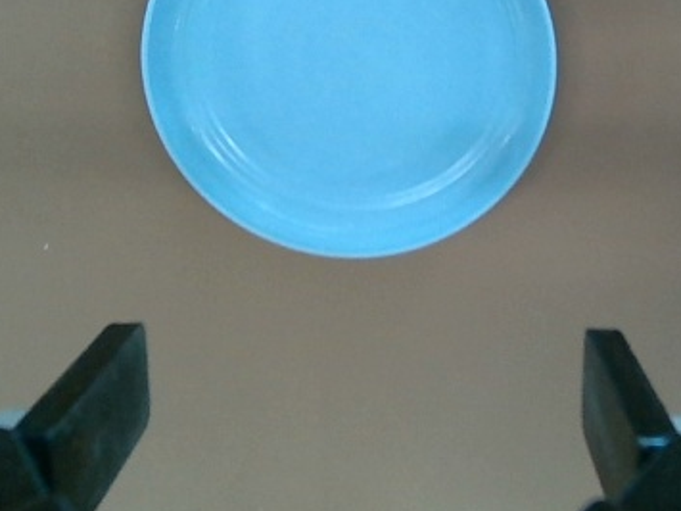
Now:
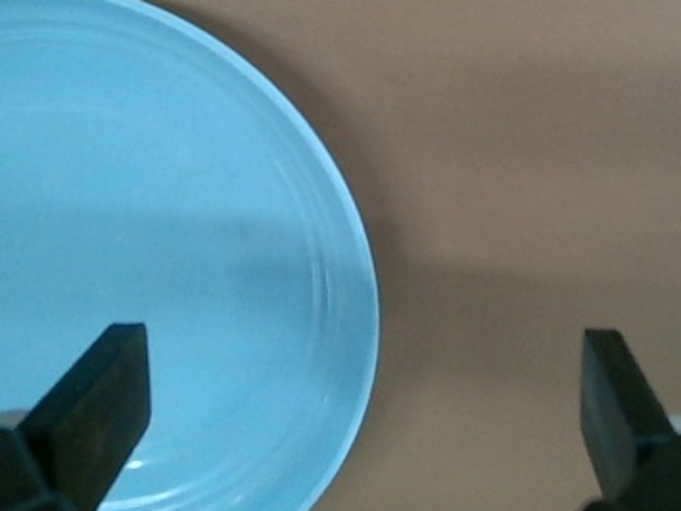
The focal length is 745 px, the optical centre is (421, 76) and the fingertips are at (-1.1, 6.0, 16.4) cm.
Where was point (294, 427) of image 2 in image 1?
[492, 148]
